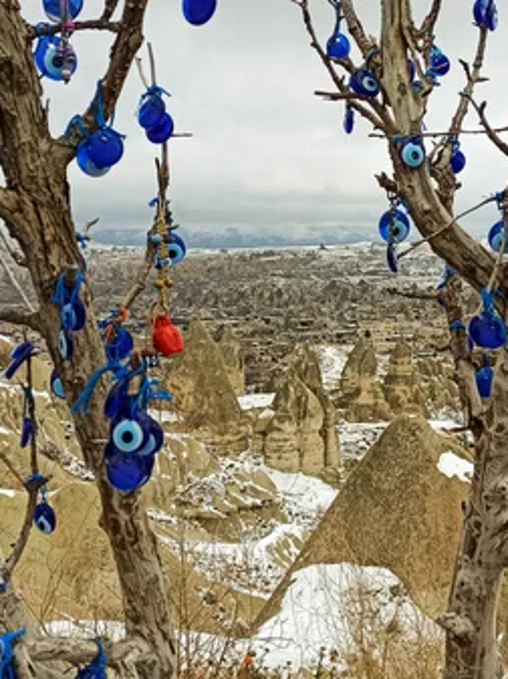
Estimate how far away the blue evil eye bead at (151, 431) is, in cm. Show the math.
Endpoints: (146, 413), (146, 456)
Real size ≈ 8.4 cm
Apparent size = 456 - 413 = 43 px
Focal length ≈ 770 px
Distance from the camera = focal length * real size / apparent size = 770 * 8.4 / 43 = 150.4 cm
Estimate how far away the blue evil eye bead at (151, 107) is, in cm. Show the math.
Endpoints: (156, 86), (145, 128)
Real size ≈ 9.6 cm
Apparent size = sqrt((156 - 145)^2 + (128 - 86)^2) = 43 px
Distance from the camera = focal length * real size / apparent size = 770 * 9.6 / 43 = 171.9 cm
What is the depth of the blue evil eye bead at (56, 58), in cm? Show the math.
Endpoints: (56, 35), (56, 81)
Real size ≈ 10.9 cm
Apparent size = 81 - 35 = 46 px
Distance from the camera = focal length * real size / apparent size = 770 * 10.9 / 46 = 182.5 cm
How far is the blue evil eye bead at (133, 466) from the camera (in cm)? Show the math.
Endpoints: (105, 468), (153, 468)
Real size ≈ 9.3 cm
Apparent size = 153 - 105 = 48 px
Distance from the camera = focal length * real size / apparent size = 770 * 9.3 / 48 = 149.2 cm
